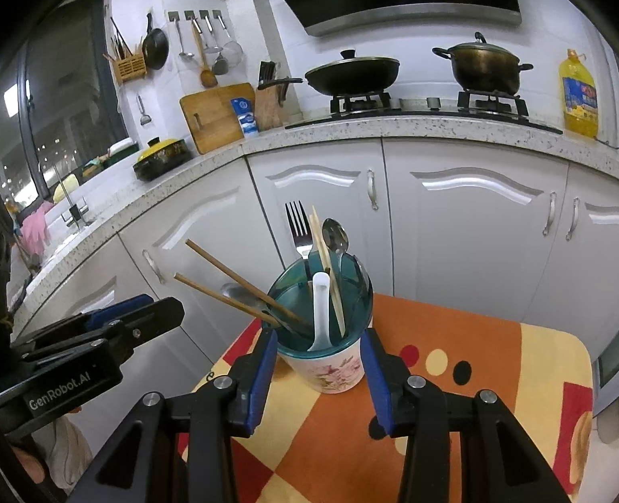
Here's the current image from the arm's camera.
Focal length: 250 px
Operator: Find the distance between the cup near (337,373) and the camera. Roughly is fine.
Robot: 23 centimeters
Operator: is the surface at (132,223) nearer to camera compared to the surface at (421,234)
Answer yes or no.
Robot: Yes
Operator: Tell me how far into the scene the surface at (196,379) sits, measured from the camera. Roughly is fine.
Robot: 69 centimeters
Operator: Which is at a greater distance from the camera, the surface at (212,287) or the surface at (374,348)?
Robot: The surface at (212,287)
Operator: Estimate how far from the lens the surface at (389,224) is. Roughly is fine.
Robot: 63 centimeters
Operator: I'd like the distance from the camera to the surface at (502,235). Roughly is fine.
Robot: 45 centimeters
